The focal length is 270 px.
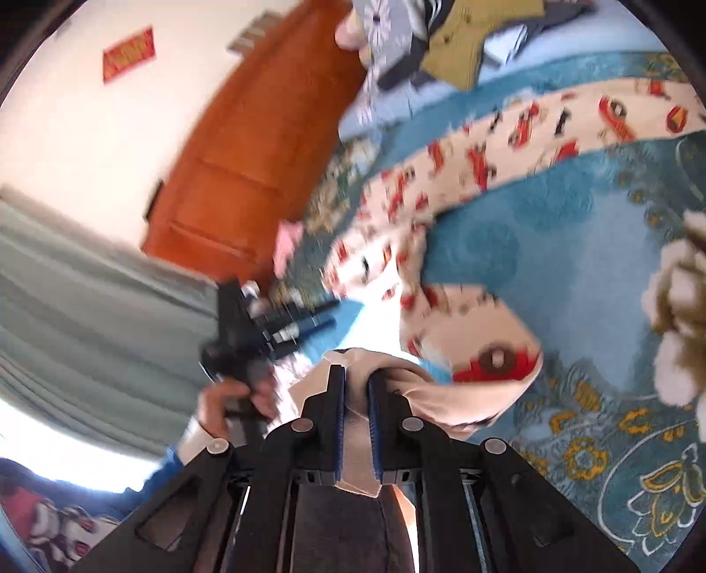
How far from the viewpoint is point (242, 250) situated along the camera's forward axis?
1010mm

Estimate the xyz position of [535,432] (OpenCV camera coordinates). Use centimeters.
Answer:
(14.6, 10.3, 16.0)

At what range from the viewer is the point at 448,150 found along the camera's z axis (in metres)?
0.376

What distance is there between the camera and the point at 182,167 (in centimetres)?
81.8

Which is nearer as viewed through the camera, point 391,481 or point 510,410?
point 391,481

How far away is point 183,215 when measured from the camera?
87.0cm

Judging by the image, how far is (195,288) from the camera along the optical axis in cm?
111.1

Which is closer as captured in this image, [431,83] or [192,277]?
[431,83]

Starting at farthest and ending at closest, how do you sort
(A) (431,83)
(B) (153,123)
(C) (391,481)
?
1. (B) (153,123)
2. (A) (431,83)
3. (C) (391,481)

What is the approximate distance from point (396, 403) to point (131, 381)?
4.921ft

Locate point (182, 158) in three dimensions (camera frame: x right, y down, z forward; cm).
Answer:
(-67.5, -57.4, 80.8)

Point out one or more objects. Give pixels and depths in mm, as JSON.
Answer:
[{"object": "orange wooden panel", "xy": [247, 146], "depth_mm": 894}, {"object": "pants", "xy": [485, 162], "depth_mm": 298}]

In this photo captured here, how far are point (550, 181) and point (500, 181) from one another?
0.071 metres

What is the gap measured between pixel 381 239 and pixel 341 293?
130 mm

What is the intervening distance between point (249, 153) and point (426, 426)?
44.54 inches

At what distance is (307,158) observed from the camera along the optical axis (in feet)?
3.294

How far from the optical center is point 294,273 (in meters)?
0.820

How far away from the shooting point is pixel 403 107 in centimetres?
51.0
